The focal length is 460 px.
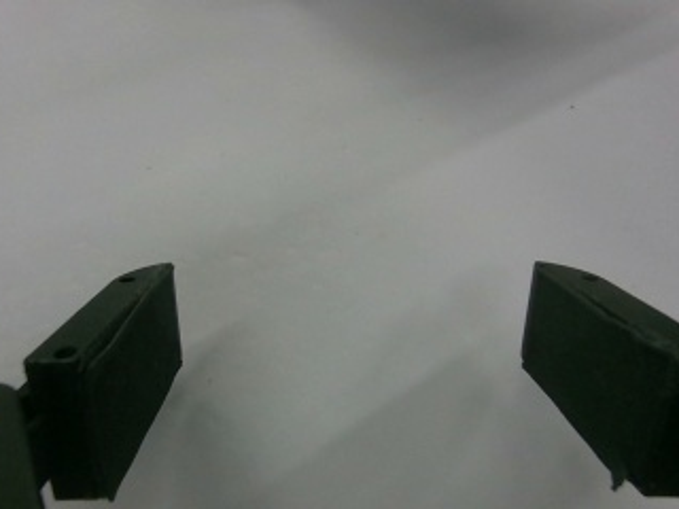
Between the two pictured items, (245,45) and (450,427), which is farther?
(245,45)

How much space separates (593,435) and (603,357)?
0.01m

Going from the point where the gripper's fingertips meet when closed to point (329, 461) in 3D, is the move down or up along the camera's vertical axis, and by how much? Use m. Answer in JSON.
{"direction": "down", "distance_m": 0.038}

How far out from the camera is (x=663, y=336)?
0.227 ft

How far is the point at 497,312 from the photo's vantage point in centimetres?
12.8

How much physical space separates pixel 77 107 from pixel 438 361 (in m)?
0.15

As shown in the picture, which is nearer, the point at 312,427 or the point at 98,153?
the point at 312,427

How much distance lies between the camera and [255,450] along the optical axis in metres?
0.10

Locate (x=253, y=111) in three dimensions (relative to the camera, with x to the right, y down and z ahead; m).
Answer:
(-0.031, -0.052, 0.165)

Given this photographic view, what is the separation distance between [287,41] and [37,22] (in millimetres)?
104

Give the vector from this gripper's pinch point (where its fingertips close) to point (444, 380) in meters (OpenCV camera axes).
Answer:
(0.022, 0.024, 0.001)

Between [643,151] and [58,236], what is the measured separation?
0.20 m

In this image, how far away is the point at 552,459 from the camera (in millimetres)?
108

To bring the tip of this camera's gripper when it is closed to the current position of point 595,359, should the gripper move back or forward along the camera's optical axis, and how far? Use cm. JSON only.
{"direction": "back", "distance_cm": 3.6}

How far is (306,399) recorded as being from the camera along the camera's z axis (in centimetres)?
10.9

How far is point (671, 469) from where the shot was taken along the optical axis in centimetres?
6.9

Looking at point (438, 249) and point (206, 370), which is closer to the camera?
point (206, 370)

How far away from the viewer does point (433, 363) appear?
11.8 cm

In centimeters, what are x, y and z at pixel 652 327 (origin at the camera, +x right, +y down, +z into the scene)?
(4.7, 1.1, 7.1)

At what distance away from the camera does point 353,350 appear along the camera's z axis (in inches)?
4.61

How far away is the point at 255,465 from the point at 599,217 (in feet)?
0.42

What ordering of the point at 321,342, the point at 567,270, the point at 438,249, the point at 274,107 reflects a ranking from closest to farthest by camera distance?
the point at 567,270 → the point at 321,342 → the point at 438,249 → the point at 274,107

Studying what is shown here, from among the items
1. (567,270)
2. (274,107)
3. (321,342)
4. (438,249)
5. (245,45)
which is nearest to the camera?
(567,270)

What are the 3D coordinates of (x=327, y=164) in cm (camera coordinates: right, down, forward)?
(-0.4, -3.0, 15.3)

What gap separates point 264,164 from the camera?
151 mm

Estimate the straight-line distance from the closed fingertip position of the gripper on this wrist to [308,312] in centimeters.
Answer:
1.6

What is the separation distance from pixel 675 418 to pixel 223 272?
0.10m
